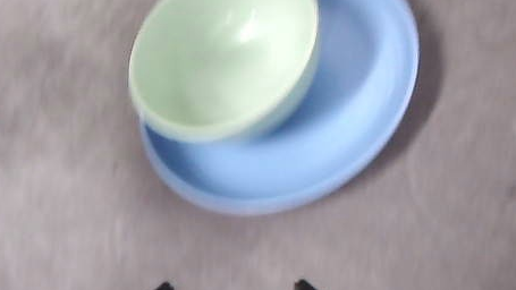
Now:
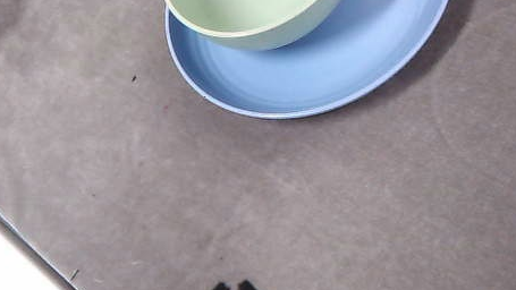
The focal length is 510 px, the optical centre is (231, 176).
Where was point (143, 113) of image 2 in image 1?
[125, 204]
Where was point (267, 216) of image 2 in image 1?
out of view
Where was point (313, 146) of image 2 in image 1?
[296, 232]
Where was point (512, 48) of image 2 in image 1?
[484, 124]
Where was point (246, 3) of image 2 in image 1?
[221, 90]
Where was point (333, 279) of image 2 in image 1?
out of view
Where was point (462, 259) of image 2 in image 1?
out of view
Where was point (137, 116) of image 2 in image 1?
[120, 207]
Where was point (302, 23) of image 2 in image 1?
[274, 112]
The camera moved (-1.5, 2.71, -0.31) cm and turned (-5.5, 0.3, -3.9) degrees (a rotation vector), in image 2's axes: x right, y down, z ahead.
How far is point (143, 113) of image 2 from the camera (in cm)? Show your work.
Match in image 1: (125, 204)
Lens distortion: small
With the camera's turn undone = (125, 204) rotated by (5.5, -0.3, 3.9) degrees = (122, 148)
Disparity in y = 148 - 113 = 35 px
Pixels from centre = 148 - 176 = -28 px
Depth = (focal length * move down - pixels from centre * move ahead) / disparity = (510 * 2.71 - (-28) * (-0.31)) / 35 = (1382.1 - 8.68) / 35 = 1373.42 / 35 = 39.2 cm
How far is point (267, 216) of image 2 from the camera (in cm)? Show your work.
Match in image 1: out of view, so can't triangulate
Estimated depth ≈ 33.3 cm
